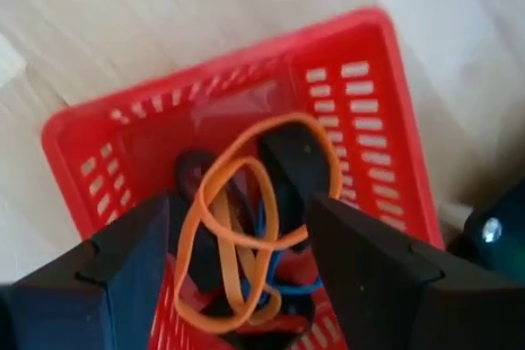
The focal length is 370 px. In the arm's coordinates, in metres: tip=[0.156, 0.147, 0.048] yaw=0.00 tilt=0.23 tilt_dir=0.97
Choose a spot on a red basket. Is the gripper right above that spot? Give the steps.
Red basket: at (379, 93)
Spot straight below the gripper: (224, 179)
Offset right in the image ≈ 0.051 m
Offset up in the image ≈ 0.033 m
Image right, in the arm's axes = (cos(yaw), sin(yaw)) = (cos(0.00), sin(0.00)) = (1.000, 0.000)
Image up, in the arm's axes = (-sin(yaw), cos(yaw)) = (0.000, 1.000)
Move = offset right × image right + offset up × image up = 0.051 × (1.000, 0.000) + 0.033 × (0.000, 1.000) = (0.051, 0.033) m
Target = tip + move = (0.156, 0.147) + (0.051, 0.033) = (0.207, 0.180) m
Length of the move = √(0.051² + 0.033²) = 0.061 m
Lined up (within 0.02 m)? 0.061 ≥ 0.02, so no
